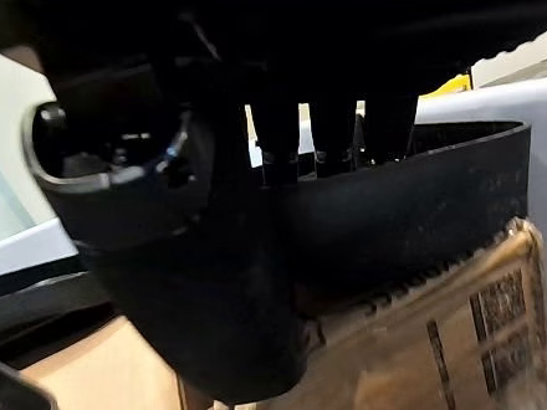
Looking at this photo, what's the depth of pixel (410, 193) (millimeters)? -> 92
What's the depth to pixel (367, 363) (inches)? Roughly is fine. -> 4
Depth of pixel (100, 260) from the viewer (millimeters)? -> 62
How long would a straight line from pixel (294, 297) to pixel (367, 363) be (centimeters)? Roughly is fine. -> 3
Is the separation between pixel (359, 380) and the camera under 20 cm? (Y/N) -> Y
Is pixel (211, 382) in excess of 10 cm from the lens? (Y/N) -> N
